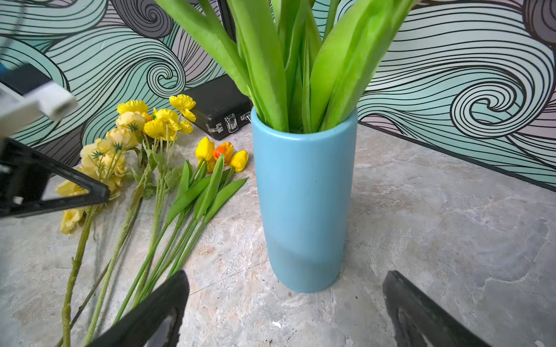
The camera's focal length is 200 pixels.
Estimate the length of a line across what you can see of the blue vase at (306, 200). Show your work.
Real span ≈ 8.0 cm
Edge pixels: (259, 200), (350, 201)
Span in the image = √((350 - 259)² + (201 - 200)²) = 91 px
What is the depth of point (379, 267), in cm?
26.6
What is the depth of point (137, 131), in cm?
42.5
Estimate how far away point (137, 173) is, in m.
0.411
